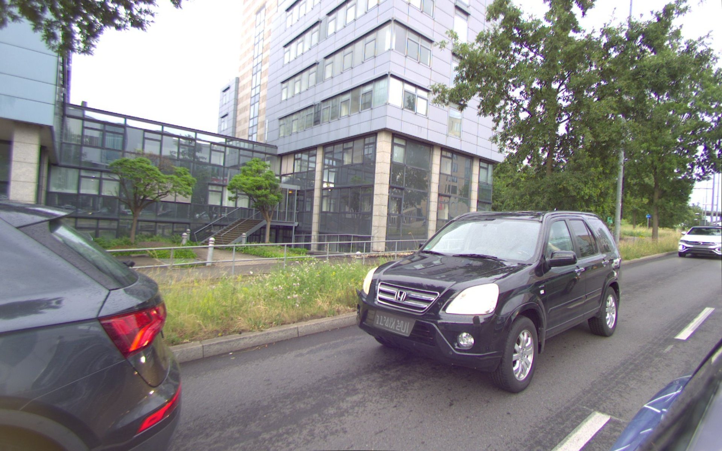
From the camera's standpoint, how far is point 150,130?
1136 inches

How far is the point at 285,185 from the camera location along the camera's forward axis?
104 ft

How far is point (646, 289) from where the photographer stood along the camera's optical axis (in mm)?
8561

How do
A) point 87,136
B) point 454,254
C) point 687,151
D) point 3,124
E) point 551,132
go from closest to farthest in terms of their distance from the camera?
point 454,254
point 551,132
point 3,124
point 687,151
point 87,136

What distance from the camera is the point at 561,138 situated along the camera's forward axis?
1381 centimetres

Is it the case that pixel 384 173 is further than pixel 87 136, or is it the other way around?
pixel 87 136

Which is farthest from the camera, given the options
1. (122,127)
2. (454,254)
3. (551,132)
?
(122,127)

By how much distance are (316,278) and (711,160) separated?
27.5 metres

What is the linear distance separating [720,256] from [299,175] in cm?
2731

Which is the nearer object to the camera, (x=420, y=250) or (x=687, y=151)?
(x=420, y=250)

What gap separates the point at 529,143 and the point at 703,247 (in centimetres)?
1146

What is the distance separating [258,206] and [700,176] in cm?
2783

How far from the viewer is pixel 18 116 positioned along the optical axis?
1292cm

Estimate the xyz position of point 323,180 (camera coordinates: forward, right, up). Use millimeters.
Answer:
(29703, -2560, 3105)

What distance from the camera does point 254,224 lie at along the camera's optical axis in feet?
97.6

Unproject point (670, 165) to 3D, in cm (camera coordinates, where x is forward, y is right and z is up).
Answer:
(2425, 2043, 345)

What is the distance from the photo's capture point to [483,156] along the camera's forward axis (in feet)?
101

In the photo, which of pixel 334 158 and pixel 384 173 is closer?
pixel 384 173

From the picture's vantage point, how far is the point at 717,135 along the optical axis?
20.5 meters

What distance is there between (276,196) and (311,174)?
6200 millimetres

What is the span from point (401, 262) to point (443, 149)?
83.5 feet

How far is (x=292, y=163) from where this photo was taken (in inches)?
1333

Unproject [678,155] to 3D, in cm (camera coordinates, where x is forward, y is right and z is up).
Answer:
(2113, 1823, 356)
